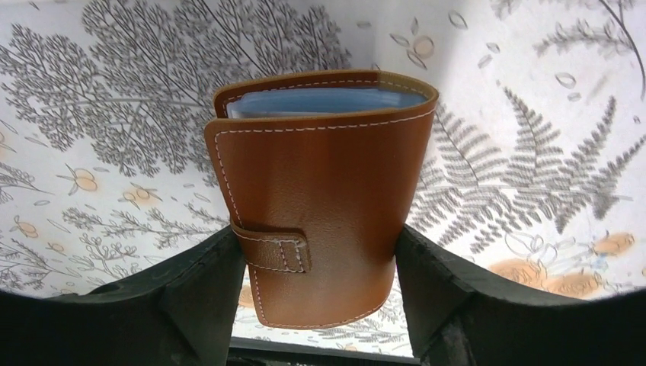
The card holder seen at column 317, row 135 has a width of 0.068 m.
